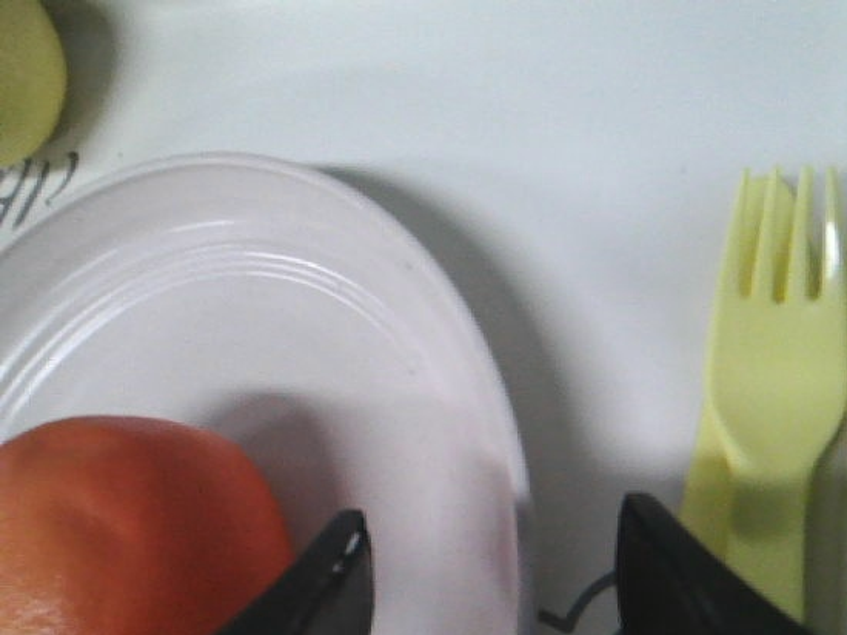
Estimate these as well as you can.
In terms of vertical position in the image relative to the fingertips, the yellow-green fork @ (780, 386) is further up.
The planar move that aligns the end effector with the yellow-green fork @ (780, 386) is 0.05 meters to the right and 0.02 meters up.
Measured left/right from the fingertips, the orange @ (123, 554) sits 0.06 meters to the left.
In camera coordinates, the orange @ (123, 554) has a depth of 0.13 meters.
